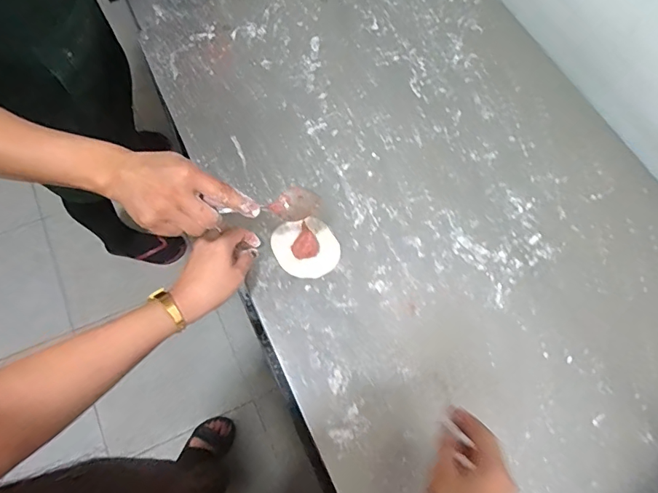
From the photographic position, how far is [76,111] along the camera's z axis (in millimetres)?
714

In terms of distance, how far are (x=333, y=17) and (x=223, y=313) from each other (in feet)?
2.682

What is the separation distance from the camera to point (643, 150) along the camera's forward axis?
78.4cm

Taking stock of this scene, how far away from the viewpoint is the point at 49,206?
4.494ft

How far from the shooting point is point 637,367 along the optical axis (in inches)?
22.89

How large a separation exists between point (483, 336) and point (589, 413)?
0.467 feet

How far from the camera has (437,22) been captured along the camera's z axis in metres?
0.792

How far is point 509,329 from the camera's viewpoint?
1.913ft

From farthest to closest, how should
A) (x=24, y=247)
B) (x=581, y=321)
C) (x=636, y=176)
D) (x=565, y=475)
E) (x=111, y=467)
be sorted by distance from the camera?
(x=24, y=247), (x=111, y=467), (x=636, y=176), (x=581, y=321), (x=565, y=475)

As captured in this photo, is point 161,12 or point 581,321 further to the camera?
point 161,12

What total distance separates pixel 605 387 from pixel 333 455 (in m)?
0.334

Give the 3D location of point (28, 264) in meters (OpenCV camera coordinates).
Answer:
(-0.923, 0.055, 1.373)

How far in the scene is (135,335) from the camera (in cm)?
41.8

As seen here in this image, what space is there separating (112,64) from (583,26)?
32.73 inches

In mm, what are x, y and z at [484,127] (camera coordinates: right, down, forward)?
(234, -180, 710)

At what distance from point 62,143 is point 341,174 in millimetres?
350

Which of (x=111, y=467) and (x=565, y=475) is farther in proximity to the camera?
(x=111, y=467)

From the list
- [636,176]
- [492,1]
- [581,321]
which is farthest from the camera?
[492,1]

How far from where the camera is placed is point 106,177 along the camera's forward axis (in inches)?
17.79

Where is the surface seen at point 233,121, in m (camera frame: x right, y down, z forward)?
(-0.140, -0.183, 0.668)

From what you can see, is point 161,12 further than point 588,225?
Yes

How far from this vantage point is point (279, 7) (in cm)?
76.5

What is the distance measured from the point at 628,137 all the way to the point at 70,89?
0.900 m
